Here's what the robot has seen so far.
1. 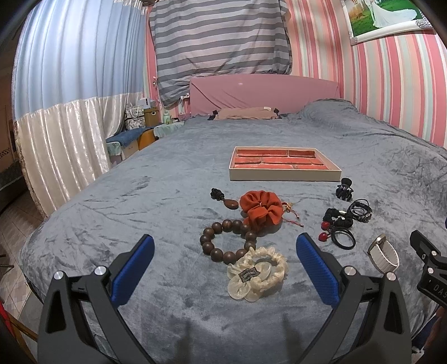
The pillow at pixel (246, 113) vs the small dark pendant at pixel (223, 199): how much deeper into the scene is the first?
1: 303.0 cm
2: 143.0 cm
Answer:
2
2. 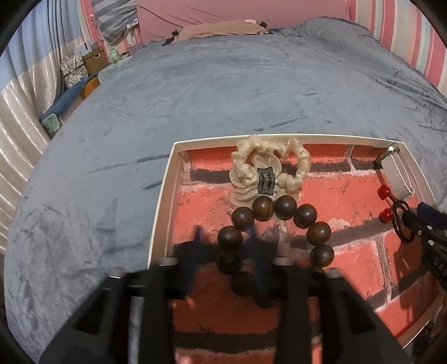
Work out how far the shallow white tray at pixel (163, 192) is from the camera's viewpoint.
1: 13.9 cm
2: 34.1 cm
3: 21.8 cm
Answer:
1
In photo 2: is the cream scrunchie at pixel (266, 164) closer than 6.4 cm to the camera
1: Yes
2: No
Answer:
2
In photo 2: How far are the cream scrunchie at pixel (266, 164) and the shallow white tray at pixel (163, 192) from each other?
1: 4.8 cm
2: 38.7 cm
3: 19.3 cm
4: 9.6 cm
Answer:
4
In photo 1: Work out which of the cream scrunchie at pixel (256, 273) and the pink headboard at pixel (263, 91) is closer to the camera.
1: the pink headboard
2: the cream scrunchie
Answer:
2
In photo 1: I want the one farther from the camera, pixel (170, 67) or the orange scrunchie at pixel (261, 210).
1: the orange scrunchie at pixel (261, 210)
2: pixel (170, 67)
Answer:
2
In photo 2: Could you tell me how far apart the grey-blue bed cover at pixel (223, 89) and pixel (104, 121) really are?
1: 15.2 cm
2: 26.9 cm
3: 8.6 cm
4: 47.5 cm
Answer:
2
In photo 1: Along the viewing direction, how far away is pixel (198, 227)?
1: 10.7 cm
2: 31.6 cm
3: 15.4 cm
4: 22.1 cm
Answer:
2
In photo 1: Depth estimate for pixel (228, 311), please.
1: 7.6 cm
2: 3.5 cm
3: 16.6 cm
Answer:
3
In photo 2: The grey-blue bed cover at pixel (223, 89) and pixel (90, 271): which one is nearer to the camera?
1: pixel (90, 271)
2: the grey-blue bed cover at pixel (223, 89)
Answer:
1
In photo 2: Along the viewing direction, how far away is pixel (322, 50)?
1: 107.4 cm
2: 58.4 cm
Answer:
2
